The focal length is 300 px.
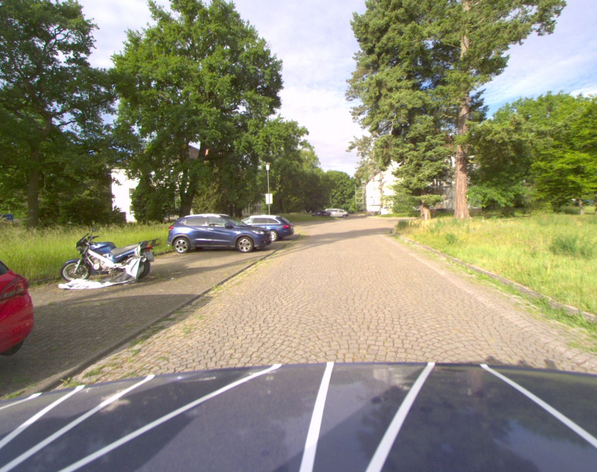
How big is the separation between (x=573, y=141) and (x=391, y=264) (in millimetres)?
28544

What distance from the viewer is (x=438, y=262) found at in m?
9.14

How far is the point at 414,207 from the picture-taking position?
55839 millimetres

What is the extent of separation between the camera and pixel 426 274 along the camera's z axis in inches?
290

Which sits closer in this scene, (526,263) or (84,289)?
(526,263)

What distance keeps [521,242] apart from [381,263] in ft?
17.3

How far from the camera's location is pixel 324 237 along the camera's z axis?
19.0 metres

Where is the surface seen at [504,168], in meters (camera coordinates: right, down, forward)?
(15.75, -5.08, 20.88)

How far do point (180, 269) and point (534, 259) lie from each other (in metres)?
9.94

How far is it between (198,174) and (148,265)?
23.3m

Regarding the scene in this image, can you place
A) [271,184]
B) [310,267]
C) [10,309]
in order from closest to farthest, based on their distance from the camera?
1. [10,309]
2. [310,267]
3. [271,184]

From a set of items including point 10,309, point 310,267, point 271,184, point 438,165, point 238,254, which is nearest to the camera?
point 10,309

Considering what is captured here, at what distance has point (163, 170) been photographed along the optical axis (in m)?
32.6

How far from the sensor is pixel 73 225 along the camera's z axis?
3074cm

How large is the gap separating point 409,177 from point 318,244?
1195 cm

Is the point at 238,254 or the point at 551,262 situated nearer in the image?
the point at 551,262

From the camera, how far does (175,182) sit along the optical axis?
3005 centimetres

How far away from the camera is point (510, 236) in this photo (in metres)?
10.8

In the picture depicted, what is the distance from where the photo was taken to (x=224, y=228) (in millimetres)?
14046

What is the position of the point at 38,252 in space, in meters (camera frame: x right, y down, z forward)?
(-6.68, 0.40, 8.66)

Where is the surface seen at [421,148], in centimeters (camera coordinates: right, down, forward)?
(954, -669, 2169)

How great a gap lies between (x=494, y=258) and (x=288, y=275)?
5.35 metres

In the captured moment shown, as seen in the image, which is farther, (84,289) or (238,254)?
(238,254)
